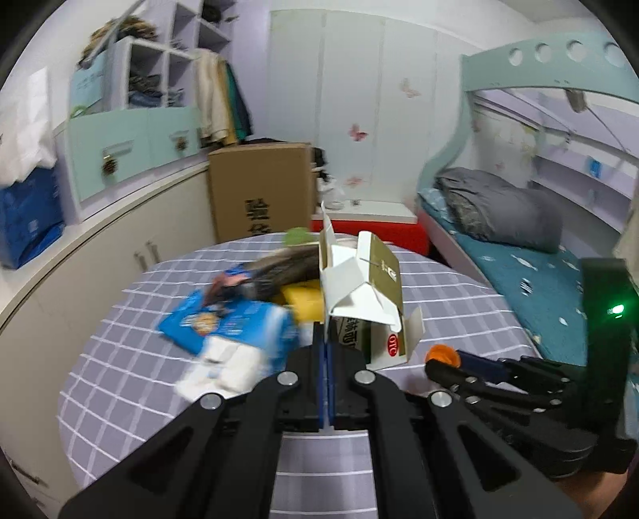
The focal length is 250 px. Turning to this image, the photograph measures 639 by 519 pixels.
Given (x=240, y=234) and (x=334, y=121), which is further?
(x=334, y=121)

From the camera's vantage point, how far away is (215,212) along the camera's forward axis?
3.466 feet

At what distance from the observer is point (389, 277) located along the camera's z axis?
0.429 ft

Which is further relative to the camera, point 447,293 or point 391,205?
point 391,205

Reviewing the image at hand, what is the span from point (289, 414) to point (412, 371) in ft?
0.632

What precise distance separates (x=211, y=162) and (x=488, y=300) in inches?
42.65

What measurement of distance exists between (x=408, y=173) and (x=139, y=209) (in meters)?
1.667

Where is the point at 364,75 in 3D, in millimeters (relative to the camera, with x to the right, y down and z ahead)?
(283, -1277, 1259)

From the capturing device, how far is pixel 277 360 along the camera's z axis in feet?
0.613

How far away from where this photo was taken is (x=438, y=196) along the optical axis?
152.1cm

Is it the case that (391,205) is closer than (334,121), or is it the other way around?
(334,121)

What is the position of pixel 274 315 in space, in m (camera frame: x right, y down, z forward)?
(-0.042, 0.043, 0.214)

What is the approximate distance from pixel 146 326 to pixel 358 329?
275 millimetres

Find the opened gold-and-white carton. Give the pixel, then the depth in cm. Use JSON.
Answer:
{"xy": [369, 288], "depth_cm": 11.3}

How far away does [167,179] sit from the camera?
75.8 cm

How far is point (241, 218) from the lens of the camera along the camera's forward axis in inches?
42.24

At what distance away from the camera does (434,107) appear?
1.343 meters

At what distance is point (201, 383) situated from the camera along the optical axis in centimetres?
15.0
